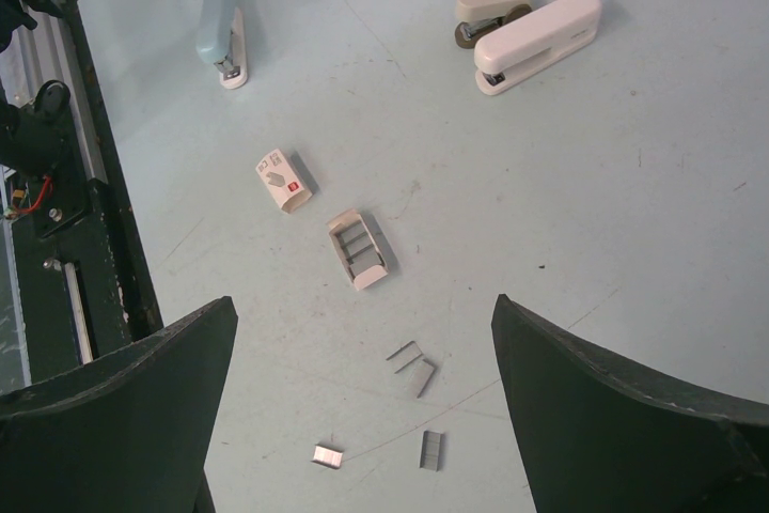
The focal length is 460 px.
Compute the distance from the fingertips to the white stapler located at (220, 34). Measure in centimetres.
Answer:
40.6 cm
